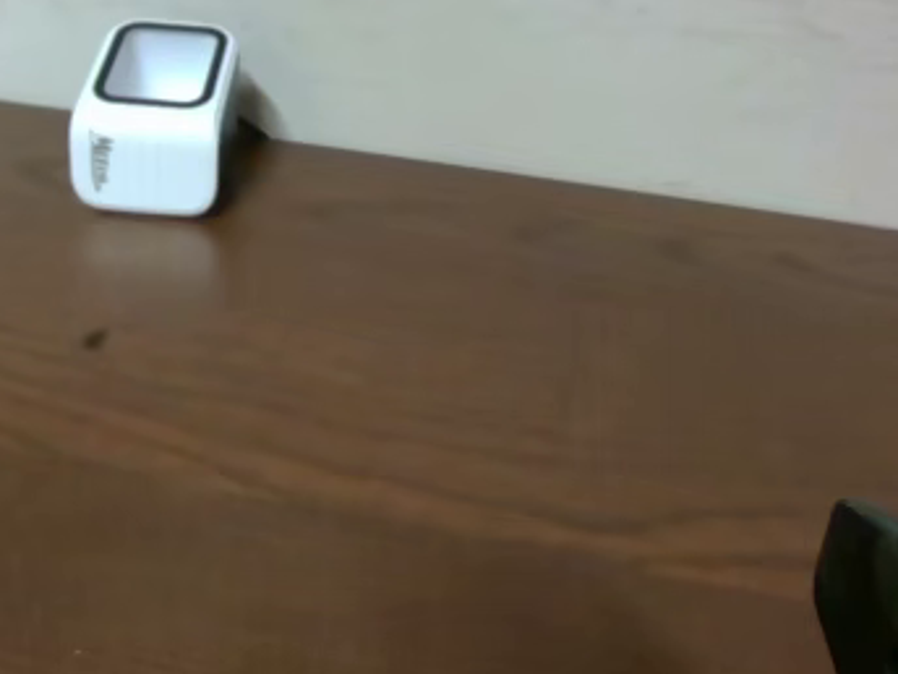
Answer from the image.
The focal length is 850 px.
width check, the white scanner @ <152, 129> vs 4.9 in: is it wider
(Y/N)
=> N
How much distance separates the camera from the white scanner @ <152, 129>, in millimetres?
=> Approximately 482 mm.
